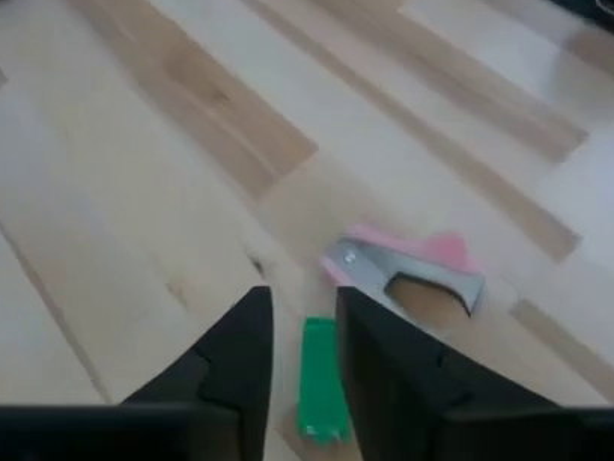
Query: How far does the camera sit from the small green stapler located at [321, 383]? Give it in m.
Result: 0.158m
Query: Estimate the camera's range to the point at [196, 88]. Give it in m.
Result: 0.241m
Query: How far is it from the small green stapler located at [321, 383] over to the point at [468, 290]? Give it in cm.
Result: 5.8cm
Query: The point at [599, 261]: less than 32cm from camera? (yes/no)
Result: yes
